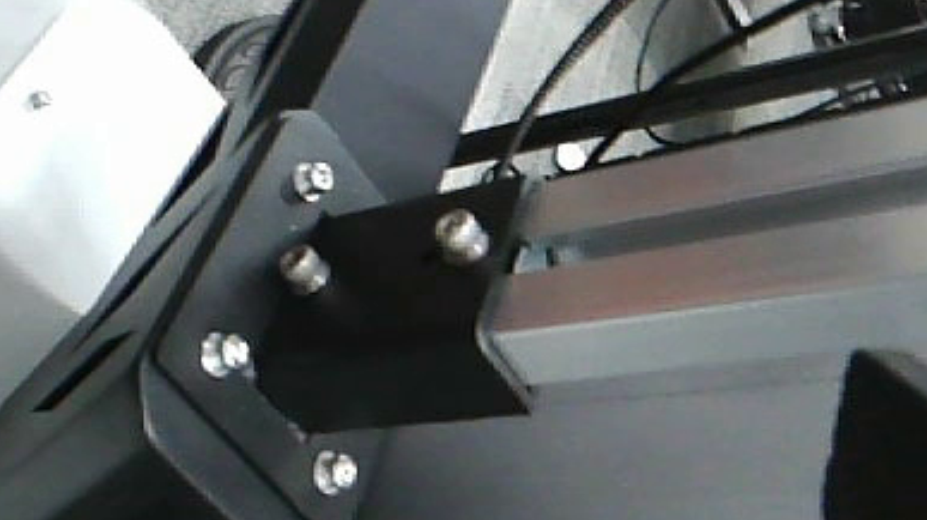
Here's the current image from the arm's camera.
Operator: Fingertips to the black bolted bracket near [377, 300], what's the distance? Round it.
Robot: 12 centimeters
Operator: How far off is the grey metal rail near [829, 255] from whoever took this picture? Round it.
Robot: 18 centimeters
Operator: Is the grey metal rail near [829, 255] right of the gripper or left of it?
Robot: Right
